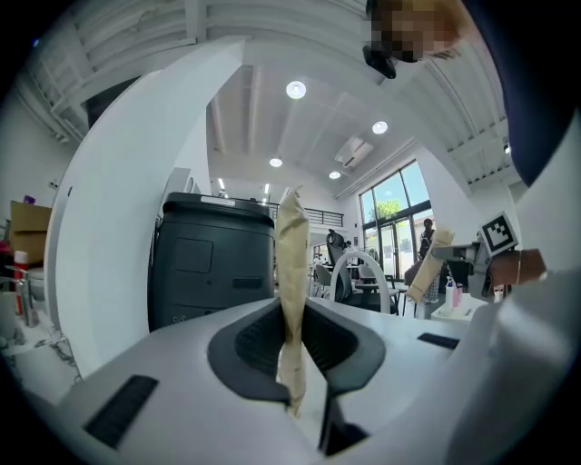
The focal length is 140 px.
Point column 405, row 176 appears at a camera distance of 410.1 centimeters.
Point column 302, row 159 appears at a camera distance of 586.7 centimeters.
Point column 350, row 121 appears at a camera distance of 379.3 centimeters.
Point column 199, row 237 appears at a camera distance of 46.7 centimeters.
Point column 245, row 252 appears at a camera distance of 53.2 centimeters.
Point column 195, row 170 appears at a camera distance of 191.8 centimeters.
